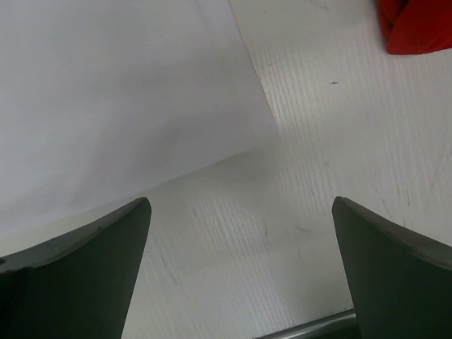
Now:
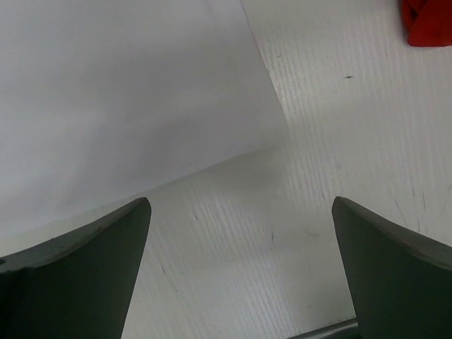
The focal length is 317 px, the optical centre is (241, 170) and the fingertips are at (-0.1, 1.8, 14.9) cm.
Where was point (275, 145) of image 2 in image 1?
[266, 145]
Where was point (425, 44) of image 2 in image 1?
[402, 52]
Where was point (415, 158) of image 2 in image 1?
[398, 158]
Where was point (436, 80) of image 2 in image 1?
[415, 85]
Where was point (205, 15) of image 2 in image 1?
[200, 26]
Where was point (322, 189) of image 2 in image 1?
[312, 187]
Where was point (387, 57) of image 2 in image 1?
[369, 64]
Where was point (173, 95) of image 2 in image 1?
[173, 101]
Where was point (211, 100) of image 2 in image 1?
[208, 105]
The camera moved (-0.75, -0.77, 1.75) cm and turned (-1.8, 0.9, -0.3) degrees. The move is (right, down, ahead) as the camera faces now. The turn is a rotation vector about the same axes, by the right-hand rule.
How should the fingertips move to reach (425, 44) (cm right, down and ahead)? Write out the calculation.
Match in image 1: (402, 52)
Lens distortion: small
Corrected for the turn = (402, 52) rotated by (1.8, -0.9, 0.3) degrees = (398, 42)
Shift in x = 398 - 425 = -27 px
Pixels from centre = 398 - 241 = 157 px
Depth = (focal length * move right - pixels from centre * move ahead) / shift = (317 * (-0.75) - 157 * 1.75) / (-27) = (-237.75 - 274.75) / (-27) = -512.5 / (-27) = 19.0 cm
Right of the camera: about 11.2 cm
Down from the camera: about -7.7 cm
From the fingertips = (right, down, depth) - fingertips = (11.2, -7.7, 19.0) - (-0.1, 1.8, 14.9) = (11.3, -9.5, 4.1) cm
Would the fingertips close on that exact spot? no
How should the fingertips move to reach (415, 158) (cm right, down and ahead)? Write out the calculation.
Match in image 1: (398, 158)
Lens distortion: small
Corrected for the turn = (398, 158) rotated by (1.8, -0.9, 0.3) degrees = (392, 149)
Shift in x = 392 - 415 = -23 px
Pixels from centre = 392 - 241 = 151 px
Depth = (focal length * move right - pixels from centre * move ahead) / shift = (317 * (-0.75) - 151 * 1.75) / (-23) = (-237.75 - 264.25) / (-23) = -502 / (-23) = 21.8 cm
Right of the camera = (x - centre x) * depth / focal length = (415 - 241) * 21.8 / 317 = 12.0 cm
Down from the camera = (y - centre y) * depth / focal length = (158 - 170) * 21.8 / 317 = -0.8 cm
From the fingertips = (right, down, depth) - fingertips = (12.0, -0.8, 21.8) - (-0.1, 1.8, 14.9) = (12.1, -2.6, 6.9) cm
Would the fingertips close on that exact spot? no
